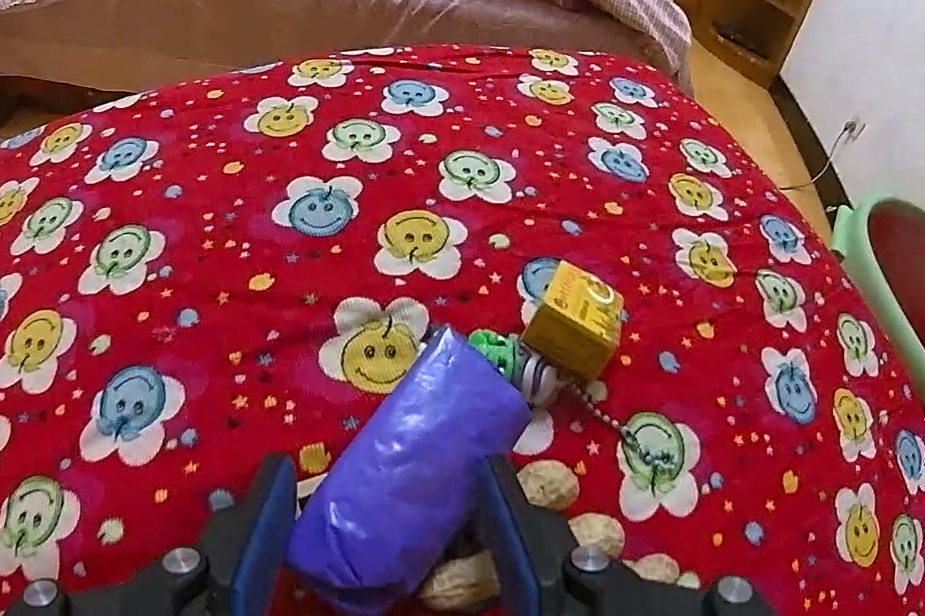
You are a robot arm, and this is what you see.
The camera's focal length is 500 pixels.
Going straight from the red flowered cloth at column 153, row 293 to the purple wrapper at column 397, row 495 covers 125 millimetres.
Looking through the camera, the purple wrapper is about 114 millimetres away.
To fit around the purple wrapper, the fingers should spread 35 millimetres.
